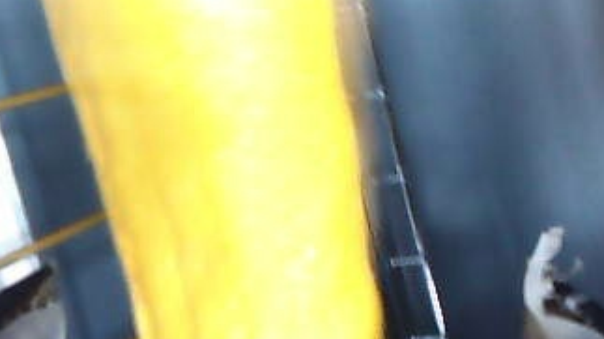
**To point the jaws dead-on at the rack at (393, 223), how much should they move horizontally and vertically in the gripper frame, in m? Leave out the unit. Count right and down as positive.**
[0.033, 0.065]

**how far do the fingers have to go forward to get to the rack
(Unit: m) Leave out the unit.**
0.146

